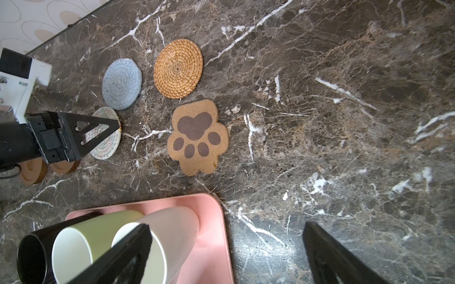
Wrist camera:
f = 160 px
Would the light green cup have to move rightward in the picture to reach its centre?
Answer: Yes
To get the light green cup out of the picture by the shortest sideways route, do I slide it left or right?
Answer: Left
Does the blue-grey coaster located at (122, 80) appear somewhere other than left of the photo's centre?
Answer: No
